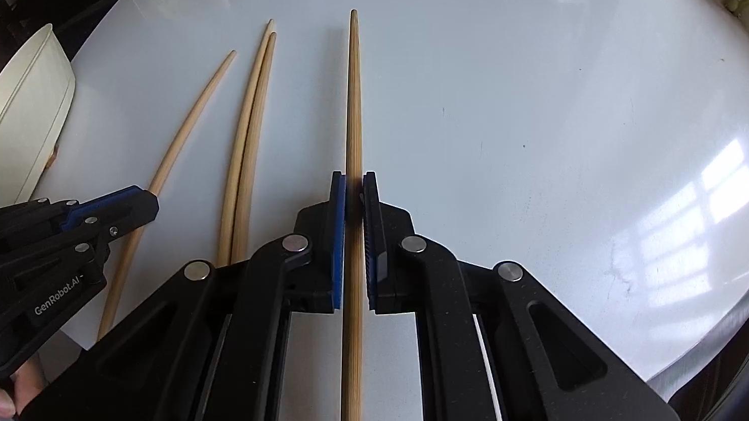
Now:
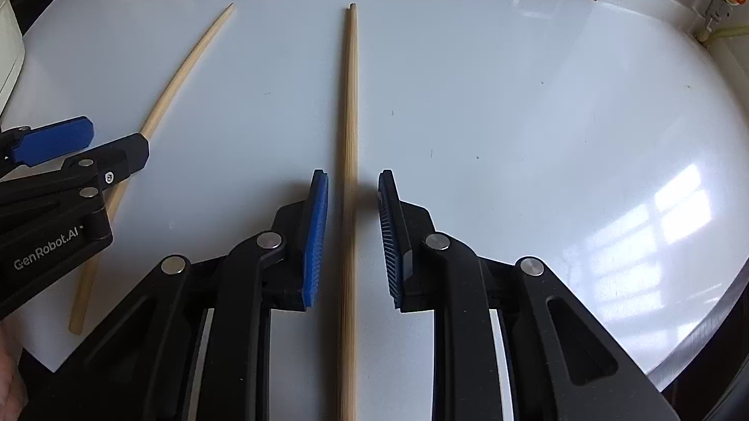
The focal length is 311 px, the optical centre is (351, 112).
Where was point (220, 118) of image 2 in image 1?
[283, 127]
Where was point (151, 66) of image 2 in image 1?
[209, 82]
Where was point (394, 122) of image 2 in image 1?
[446, 118]
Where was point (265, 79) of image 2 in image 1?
[322, 87]
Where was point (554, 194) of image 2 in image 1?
[596, 176]
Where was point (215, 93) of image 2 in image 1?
[276, 104]
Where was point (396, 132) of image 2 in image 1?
[449, 127]
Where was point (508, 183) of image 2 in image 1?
[553, 168]
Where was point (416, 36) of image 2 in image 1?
[458, 34]
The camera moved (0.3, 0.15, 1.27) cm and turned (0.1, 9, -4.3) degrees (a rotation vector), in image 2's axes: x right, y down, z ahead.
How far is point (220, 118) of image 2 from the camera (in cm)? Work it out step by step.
Same point in image 1: (283, 127)
Lens distortion: too large to triangulate
Estimated depth: about 15.3 cm
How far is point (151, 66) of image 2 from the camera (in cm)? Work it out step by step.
Same point in image 1: (209, 82)
Lens distortion: too large to triangulate
Estimated depth: about 17.9 cm
